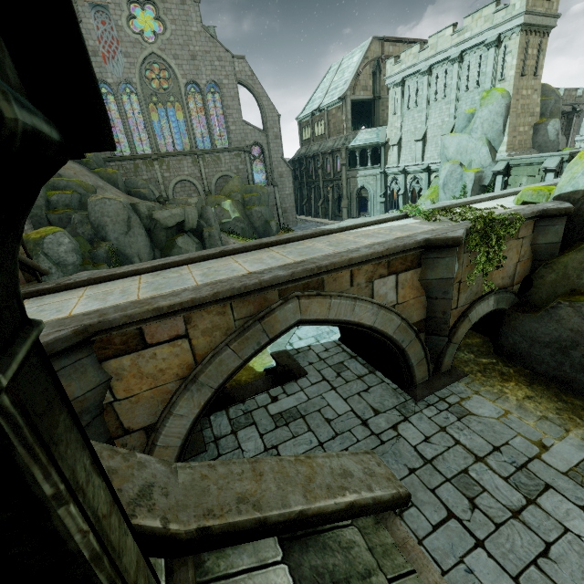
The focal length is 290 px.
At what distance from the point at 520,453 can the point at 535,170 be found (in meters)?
23.0

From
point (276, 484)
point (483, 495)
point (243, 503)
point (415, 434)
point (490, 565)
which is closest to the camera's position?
point (243, 503)

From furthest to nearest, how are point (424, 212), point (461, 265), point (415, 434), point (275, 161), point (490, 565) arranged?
point (275, 161)
point (424, 212)
point (461, 265)
point (415, 434)
point (490, 565)

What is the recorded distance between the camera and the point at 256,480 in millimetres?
2395

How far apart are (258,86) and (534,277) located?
36704mm

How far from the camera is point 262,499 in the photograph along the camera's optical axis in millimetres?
2240

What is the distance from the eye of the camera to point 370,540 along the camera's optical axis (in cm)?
249

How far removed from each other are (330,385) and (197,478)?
8473 mm

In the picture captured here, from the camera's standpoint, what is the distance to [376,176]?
35938mm

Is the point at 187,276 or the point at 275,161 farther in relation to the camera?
the point at 275,161

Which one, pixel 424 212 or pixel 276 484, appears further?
pixel 424 212

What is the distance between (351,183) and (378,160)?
5990mm

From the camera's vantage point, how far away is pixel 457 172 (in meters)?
24.8

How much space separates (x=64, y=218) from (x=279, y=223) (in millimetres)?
23947

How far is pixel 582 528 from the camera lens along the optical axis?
18.5ft

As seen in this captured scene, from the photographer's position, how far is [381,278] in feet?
25.0

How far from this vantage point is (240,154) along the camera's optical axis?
36.2 m

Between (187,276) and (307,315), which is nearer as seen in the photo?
(307,315)

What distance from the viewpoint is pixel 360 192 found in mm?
37438

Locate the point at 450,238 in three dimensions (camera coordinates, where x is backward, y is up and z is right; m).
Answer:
(-7.58, 1.39, 4.11)

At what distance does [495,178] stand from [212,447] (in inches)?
1116

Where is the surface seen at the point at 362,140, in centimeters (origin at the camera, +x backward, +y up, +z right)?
(-3522, 1821, 853)

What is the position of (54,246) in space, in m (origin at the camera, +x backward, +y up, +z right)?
(-16.95, 2.62, -13.80)
